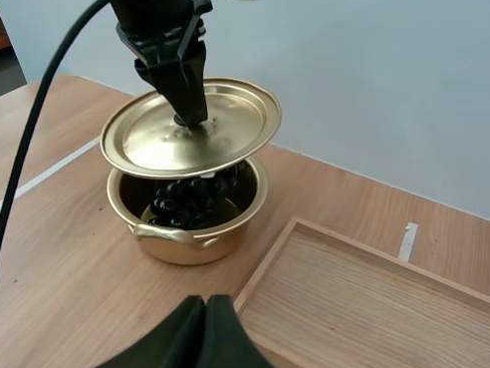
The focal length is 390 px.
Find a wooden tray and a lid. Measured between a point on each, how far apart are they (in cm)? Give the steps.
Wooden tray: pixel (409, 348), depth ≈ 35.0 cm
Lid: pixel (143, 143), depth ≈ 35.5 cm
Gap in the image plane ≈ 30.8 cm
Depth gap = 35.5 - 35.0 = 0.5 cm
Total distance = √(gap in the image plane² + depth gap²) = √(30.8² + 0.5²) = 30.8 cm
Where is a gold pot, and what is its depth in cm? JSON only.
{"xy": [130, 193], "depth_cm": 42.3}
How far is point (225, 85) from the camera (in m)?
0.406
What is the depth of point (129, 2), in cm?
25.1
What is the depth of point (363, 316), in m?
0.371
